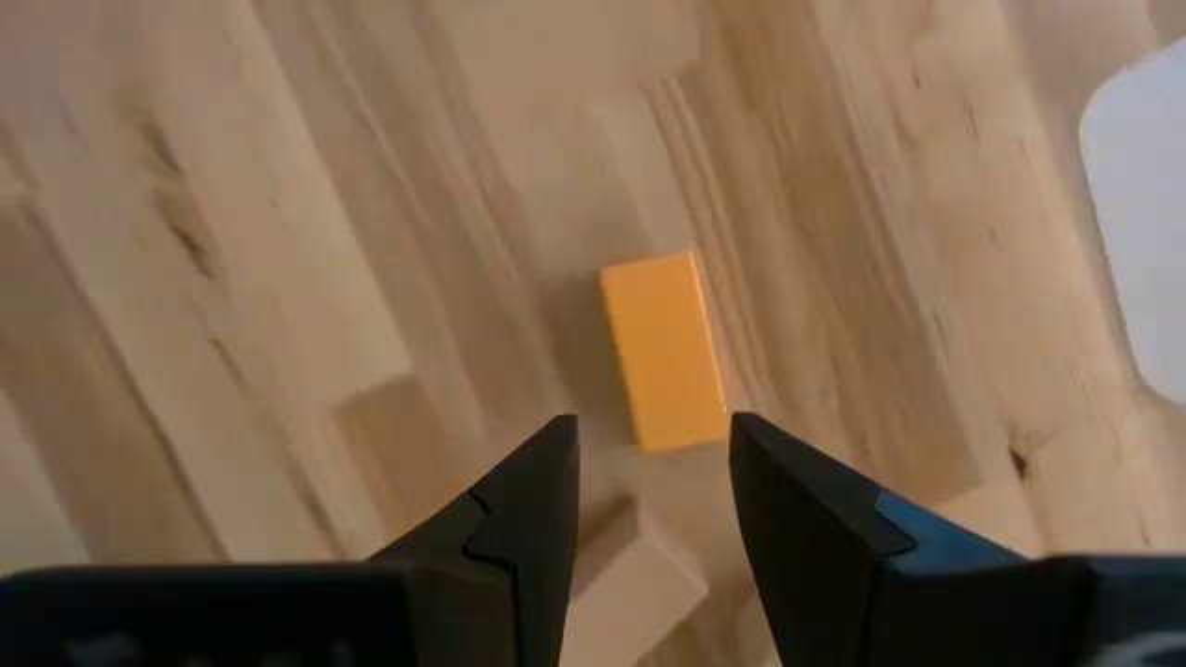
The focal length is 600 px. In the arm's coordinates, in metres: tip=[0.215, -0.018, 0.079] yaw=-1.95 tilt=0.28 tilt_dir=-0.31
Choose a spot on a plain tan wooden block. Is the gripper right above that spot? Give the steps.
Plain tan wooden block: pixel (640, 586)
Where the gripper would land: (642, 375)
Gap right in the image ≈ 0.000 m
Gap up in the image ≈ -0.064 m
Image right, in the arm's axes = (cos(yaw), sin(yaw)) = (cos(-1.95), sin(-1.95)) = (-0.370, -0.929)
Image up, in the arm's axes = (-sin(yaw), cos(yaw)) = (0.929, -0.370)
Move = gap right * image right + gap up * image up = 0.000 * (-0.370, -0.929) + (-0.064) * (0.929, -0.370) = (-0.059, 0.024) m
Target = tip + move = (0.215, -0.018) + (-0.059, 0.024) = (0.156, 0.006) m
Length of the move = sqrt((-0.059)^2 + 0.024^2) = 0.064 m
Lined up (within 0.02 m)? 0.064 >= 0.02, so no
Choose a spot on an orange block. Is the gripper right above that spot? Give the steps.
Orange block: pixel (653, 286)
Where the gripper would land: (642, 375)
Gap right in the image ≈ 0.003 m
Gap up in the image ≈ 0.028 m
Image right, in the arm's axes = (cos(yaw), sin(yaw)) = (cos(-1.95), sin(-1.95)) = (-0.370, -0.929)
Image up, in the arm's axes = (-sin(yaw), cos(yaw)) = (0.929, -0.370)
Move = gap right * image right + gap up * image up = 0.003 * (-0.370, -0.929) + 0.028 * (0.929, -0.370) = (0.025, -0.013) m
Target = tip + move = (0.215, -0.018) + (0.025, -0.013) = (0.240, -0.031) m
Length of the move = sqrt(0.025^2 + (-0.013)^2) = 0.028 m
Lined up (within 0.02 m)? 0.028 >= 0.02, so no
